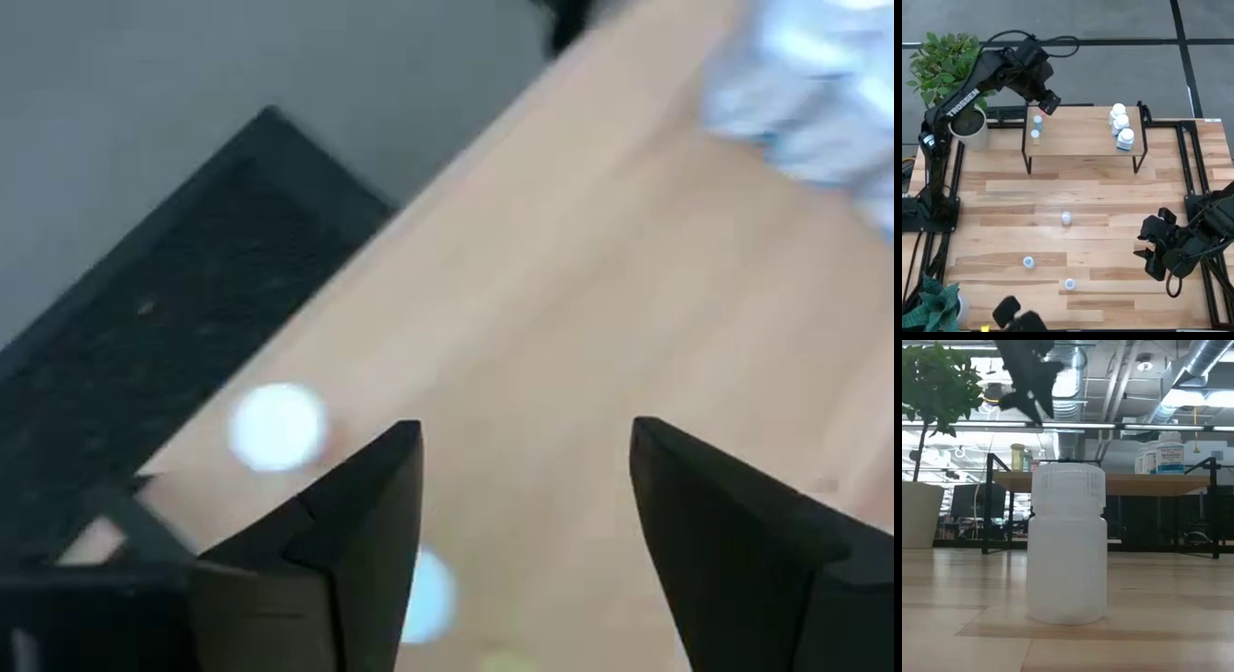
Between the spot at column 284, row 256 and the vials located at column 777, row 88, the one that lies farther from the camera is the spot at column 284, row 256.
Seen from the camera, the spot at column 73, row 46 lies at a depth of 115.0 centimeters.
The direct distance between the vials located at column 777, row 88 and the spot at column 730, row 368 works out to 12.0 centimeters.
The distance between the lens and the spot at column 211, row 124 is 113.5 centimeters.
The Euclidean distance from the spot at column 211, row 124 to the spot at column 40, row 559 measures 82.5 centimeters.
